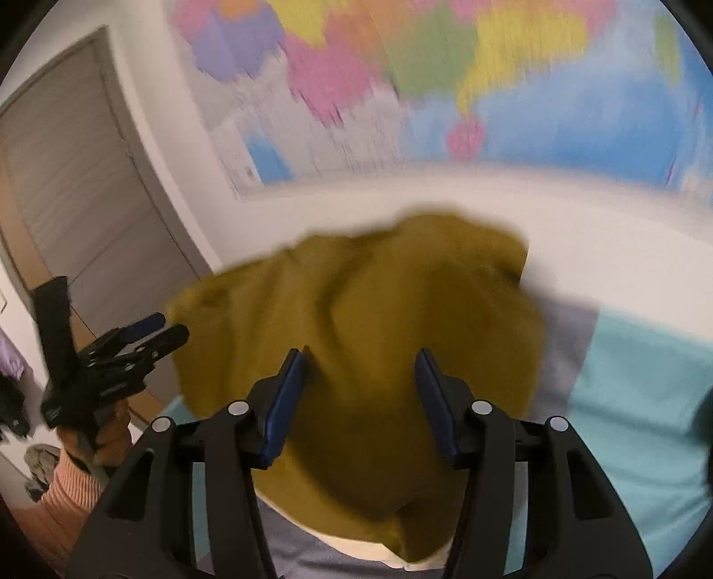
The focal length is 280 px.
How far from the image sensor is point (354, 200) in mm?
334

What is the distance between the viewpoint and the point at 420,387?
0.10 m

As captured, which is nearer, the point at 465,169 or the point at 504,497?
the point at 504,497

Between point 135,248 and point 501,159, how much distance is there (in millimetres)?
1291

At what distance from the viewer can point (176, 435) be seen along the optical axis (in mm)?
60

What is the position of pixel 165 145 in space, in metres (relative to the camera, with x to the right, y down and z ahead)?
(-0.723, -0.538, 0.726)

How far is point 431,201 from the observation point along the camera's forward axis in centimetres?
25.7

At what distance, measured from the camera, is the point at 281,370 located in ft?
0.32

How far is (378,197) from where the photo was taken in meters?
0.30

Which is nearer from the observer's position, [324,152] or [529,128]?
[529,128]

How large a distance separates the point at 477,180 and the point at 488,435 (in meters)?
0.21

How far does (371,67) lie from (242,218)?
52.4 centimetres

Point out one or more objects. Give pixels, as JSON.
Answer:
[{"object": "grey door", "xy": [80, 178]}, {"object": "orange ribbed sleeve", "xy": [58, 503]}, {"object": "bed", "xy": [642, 401]}]

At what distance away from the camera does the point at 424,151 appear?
9.01 inches

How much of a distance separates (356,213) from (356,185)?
0.04 metres

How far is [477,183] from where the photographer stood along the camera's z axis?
0.691ft

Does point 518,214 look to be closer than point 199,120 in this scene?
Yes

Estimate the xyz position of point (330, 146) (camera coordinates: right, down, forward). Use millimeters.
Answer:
(-34, -176, 305)
